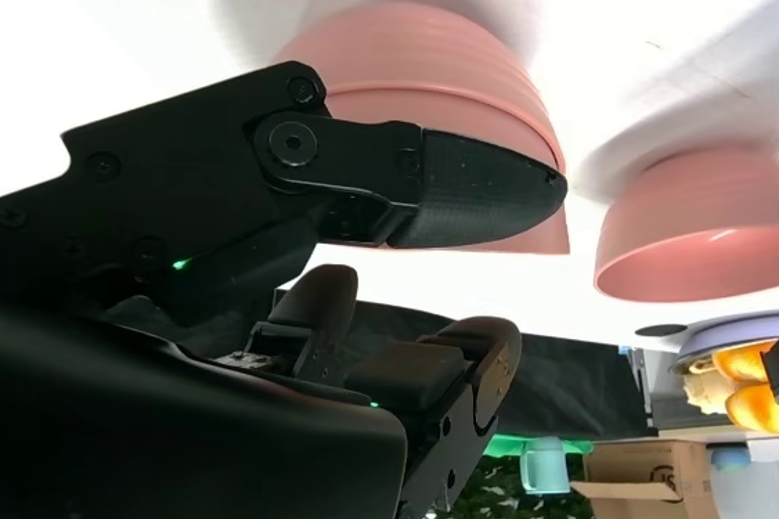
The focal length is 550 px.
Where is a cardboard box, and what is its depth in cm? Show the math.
Position in the image: (642, 486)
Opposite edges: (586, 496), (712, 491)
Size in the image = √((712 - 586)² + (496 - 491)²) = 126 px
True size ≈ 43.8 cm
Depth = focal length · true size / size in the image = 550 · 43.8 / 126 = 191.2 cm
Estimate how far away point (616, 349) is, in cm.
102.2
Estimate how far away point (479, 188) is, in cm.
10.2
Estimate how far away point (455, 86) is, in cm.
15.5
